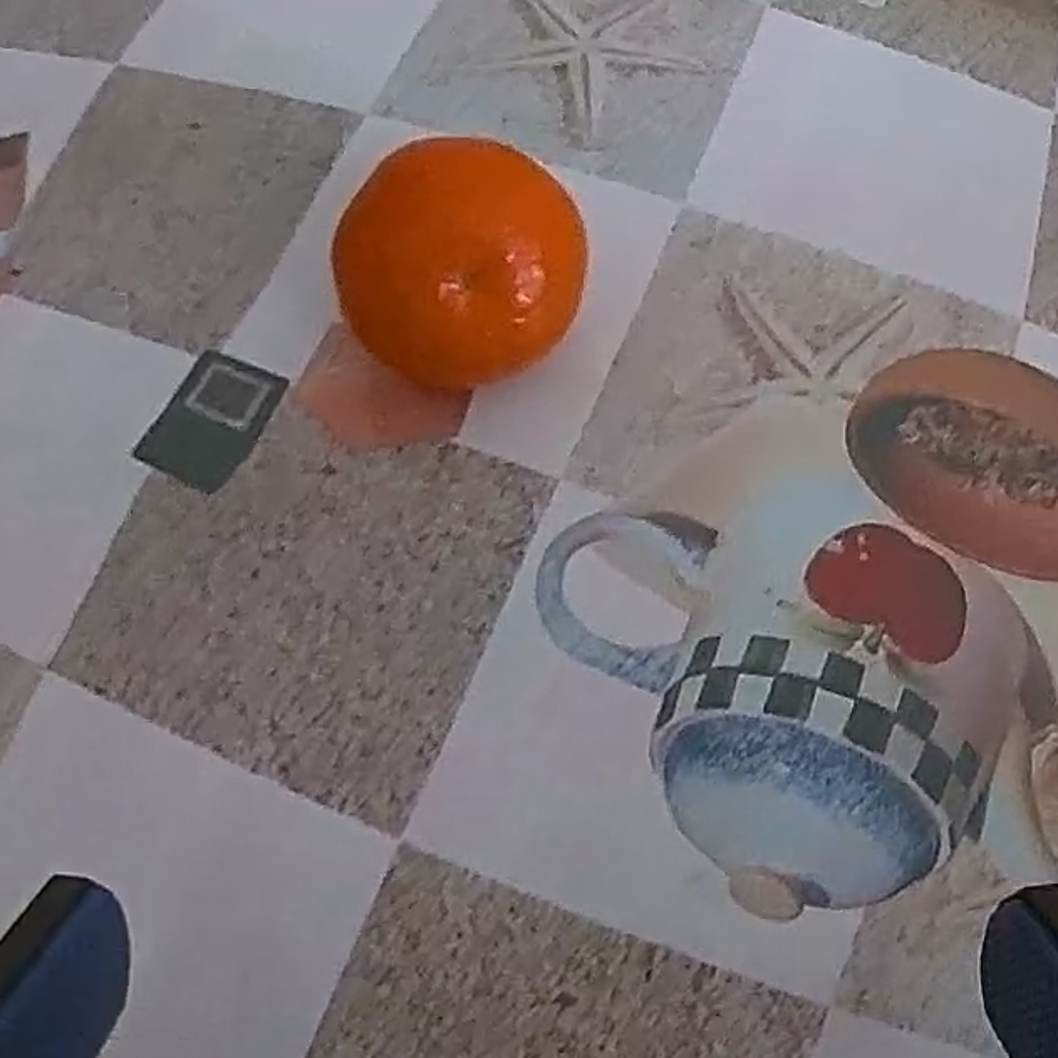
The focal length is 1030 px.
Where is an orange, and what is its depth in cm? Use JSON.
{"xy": [458, 254], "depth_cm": 14.5}
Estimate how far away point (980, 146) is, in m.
0.186
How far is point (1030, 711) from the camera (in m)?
0.149
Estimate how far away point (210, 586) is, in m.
0.162
